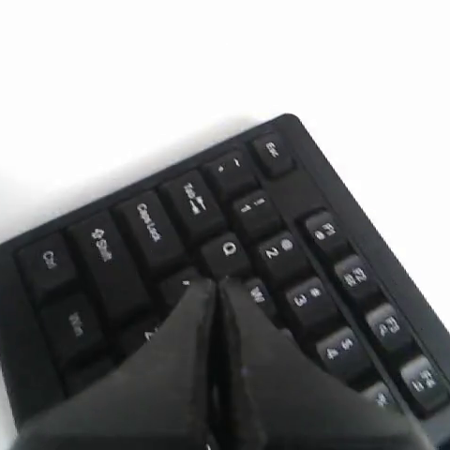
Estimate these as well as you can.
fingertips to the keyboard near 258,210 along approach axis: 6.1 centimetres.
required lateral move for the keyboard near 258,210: Right.
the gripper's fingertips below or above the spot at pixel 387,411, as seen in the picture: Above.
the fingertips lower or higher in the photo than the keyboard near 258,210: Lower.
